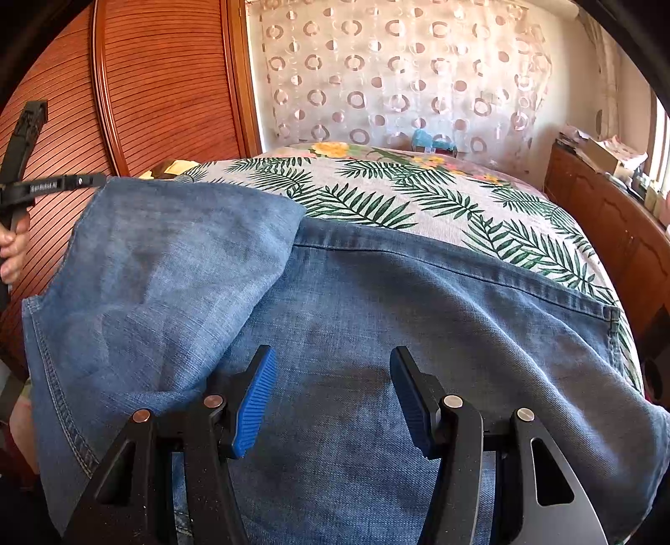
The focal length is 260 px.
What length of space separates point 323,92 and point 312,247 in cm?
195.1

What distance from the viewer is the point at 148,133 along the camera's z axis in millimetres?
617

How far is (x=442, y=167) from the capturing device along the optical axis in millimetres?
1057

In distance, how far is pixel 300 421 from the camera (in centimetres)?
11.9

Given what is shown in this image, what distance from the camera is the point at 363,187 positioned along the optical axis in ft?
1.003

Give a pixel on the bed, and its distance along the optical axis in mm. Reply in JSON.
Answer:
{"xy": [419, 189], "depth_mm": 301}

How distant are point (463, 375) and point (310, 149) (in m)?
1.329

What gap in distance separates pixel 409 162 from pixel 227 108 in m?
0.900

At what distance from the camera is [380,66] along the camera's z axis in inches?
51.07

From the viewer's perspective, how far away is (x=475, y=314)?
150 millimetres

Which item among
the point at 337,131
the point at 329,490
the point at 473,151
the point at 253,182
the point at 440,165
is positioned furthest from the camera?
the point at 337,131

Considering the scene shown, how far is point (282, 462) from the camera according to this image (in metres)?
0.102

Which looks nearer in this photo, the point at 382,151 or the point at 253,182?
the point at 253,182

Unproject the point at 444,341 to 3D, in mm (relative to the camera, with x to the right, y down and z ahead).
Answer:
(69, 34, 148)

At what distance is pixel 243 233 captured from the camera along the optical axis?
18.1 centimetres

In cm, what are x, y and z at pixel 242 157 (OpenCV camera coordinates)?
(-45.4, -64.8, 114.4)

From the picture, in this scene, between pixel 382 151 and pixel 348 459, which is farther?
pixel 382 151

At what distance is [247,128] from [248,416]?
1.395 meters
